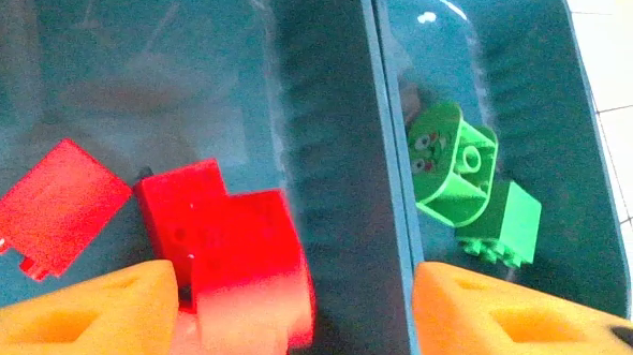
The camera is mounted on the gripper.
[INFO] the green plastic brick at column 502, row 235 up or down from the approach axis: down
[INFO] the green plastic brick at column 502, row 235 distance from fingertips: 19.0 centimetres
